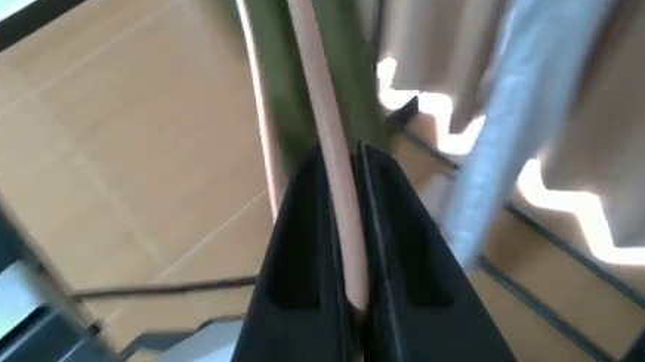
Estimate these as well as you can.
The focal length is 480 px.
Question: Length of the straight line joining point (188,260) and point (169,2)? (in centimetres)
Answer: 91.6 centimetres

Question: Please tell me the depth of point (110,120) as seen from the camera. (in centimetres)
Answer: 138.3 centimetres

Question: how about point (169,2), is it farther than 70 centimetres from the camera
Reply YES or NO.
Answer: YES

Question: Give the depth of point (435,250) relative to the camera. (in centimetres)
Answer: 9.8 centimetres

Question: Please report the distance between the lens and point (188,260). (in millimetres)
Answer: 1153 millimetres

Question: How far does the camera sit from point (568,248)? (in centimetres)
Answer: 104.4 centimetres

